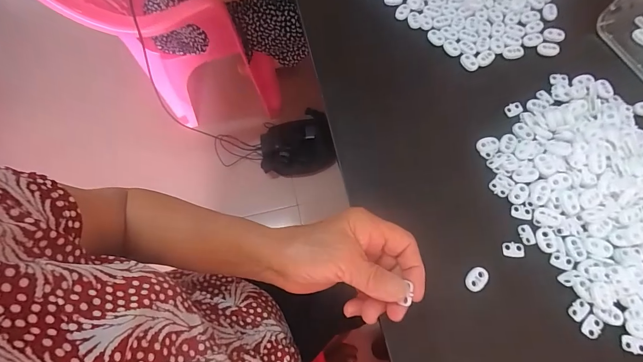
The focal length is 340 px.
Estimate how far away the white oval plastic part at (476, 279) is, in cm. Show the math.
Opposite edges: (476, 266), (476, 292)
Real size ≈ 2.3 cm
Apparent size = 292 − 266 = 26 px
Distance = focal length × real size ÷ apparent size = 340 × 2.3 ÷ 26 = 30.1 cm
